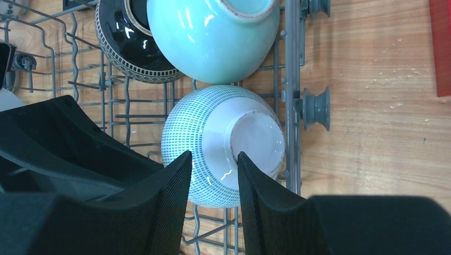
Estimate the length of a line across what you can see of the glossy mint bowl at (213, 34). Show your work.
Actual size ≈ 9.8 cm
Opposite edges: (155, 41), (273, 41)
Size in pixels = 273 − 155 = 118 px
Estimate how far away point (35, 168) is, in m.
0.140
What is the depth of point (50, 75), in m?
0.416
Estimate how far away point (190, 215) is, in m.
0.288
